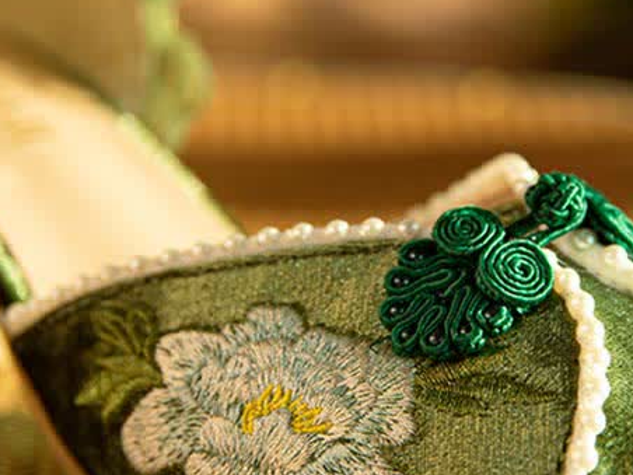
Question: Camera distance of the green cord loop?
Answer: 10.7 inches

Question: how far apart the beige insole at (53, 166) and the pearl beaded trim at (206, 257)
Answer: 3.7 inches

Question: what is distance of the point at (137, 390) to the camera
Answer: 11.5 inches

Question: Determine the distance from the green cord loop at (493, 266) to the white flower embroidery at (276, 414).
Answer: 1.4 inches

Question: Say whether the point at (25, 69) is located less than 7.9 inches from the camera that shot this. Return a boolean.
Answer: False

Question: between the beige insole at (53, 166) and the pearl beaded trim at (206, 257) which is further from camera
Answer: The beige insole

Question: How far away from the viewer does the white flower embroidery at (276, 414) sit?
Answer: 11.0 inches

